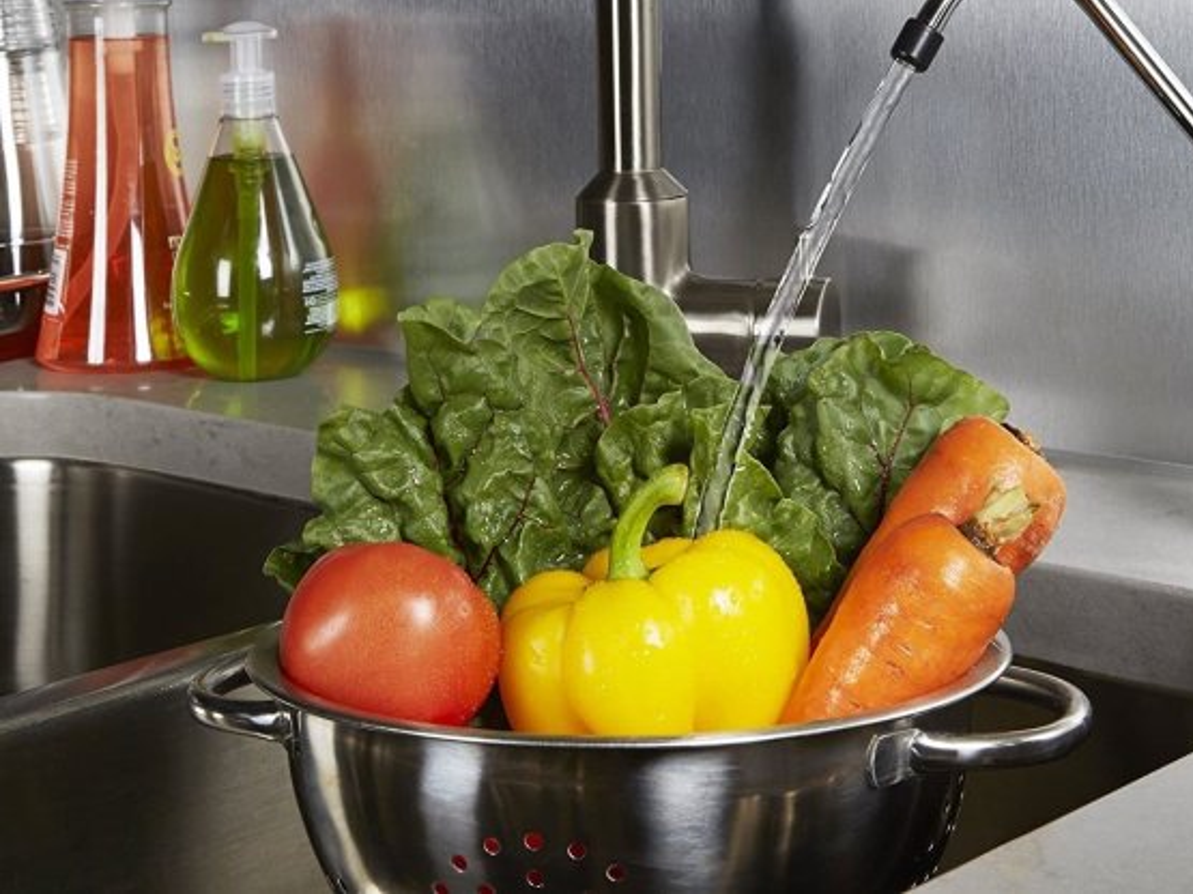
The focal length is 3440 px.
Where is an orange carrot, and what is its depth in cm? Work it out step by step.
Pixel: (933, 574)
Edges: (822, 718), (1030, 439)
Apparent span = sqrt((1030 - 822)**2 + (718 - 439)**2) = 348 px
Actual span ~ 11.0 cm
Distance from the camera = focal length * actual span / apparent span = 3440 * 11.0 / 348 = 108.7 cm
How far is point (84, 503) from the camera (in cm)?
172.8
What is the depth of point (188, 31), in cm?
190.7
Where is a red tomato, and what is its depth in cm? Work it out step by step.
Pixel: (392, 635)
Edges: (289, 607), (497, 662)
Apparent span = sqrt((497 - 289)**2 + (662 - 607)**2) = 215 px
Actual span ~ 6.7 cm
Distance from the camera = focal length * actual span / apparent span = 3440 * 6.7 / 215 = 107.2 cm
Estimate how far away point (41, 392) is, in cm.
172.9
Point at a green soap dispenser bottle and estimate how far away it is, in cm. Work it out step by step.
Pixel: (254, 237)
Edges: (246, 22), (259, 379)
Apparent span = sqrt((259 - 246)**2 + (379 - 22)**2) = 357 px
Actual span ~ 17.8 cm
Distance from the camera = focal length * actual span / apparent span = 3440 * 17.8 / 357 = 171.5 cm
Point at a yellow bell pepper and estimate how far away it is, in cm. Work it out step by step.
Pixel: (656, 632)
Edges: (501, 667), (805, 602)
Apparent span = sqrt((805 - 501)**2 + (667 - 602)**2) = 311 px
Actual span ~ 9.6 cm
Distance from the camera = focal length * actual span / apparent span = 3440 * 9.6 / 311 = 106.2 cm
